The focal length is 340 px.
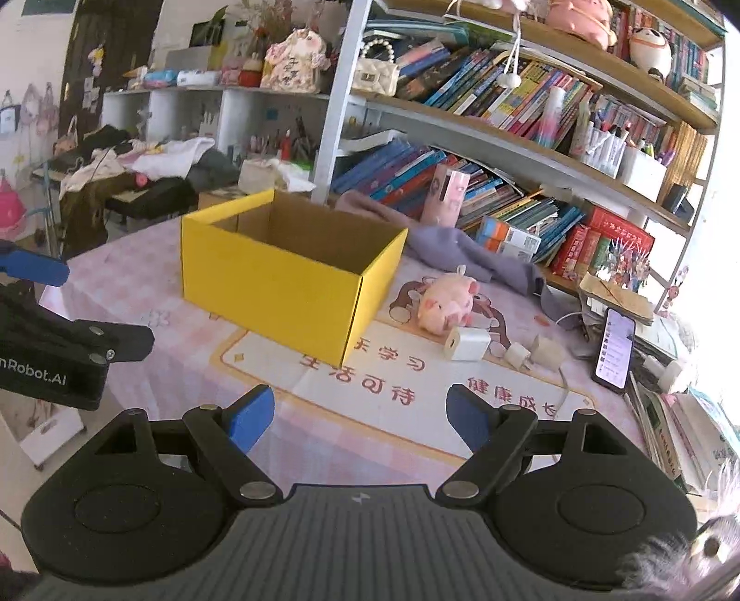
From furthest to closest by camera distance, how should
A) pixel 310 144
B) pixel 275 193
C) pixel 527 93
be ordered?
1. pixel 310 144
2. pixel 527 93
3. pixel 275 193

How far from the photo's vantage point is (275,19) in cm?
72.6

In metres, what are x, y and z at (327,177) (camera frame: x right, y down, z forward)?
(-0.074, -0.319, 0.799)

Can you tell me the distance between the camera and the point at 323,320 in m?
0.358

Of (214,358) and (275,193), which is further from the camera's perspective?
(275,193)

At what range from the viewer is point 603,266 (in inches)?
26.43

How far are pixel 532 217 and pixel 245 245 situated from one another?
68.9 centimetres

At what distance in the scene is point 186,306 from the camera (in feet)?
1.348

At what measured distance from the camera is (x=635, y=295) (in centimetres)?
57.9

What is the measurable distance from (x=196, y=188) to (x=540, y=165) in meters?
0.922

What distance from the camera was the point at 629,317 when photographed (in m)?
0.514

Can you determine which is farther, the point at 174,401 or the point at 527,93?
the point at 527,93

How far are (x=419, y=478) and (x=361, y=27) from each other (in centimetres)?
86.2

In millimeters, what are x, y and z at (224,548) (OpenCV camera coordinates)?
(-20, 37, 41)

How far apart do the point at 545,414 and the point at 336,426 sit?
0.272 metres

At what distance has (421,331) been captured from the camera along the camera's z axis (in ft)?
1.596

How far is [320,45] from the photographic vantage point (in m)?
0.656

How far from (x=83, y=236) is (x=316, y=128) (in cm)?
77.9

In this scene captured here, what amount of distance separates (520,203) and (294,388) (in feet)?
2.243

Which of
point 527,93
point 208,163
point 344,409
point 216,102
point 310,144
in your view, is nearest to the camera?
point 344,409

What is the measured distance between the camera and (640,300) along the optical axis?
1.826ft

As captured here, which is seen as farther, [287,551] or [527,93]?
[527,93]

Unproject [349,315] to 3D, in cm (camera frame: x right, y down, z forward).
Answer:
(-0.8, 0.7, 34.5)
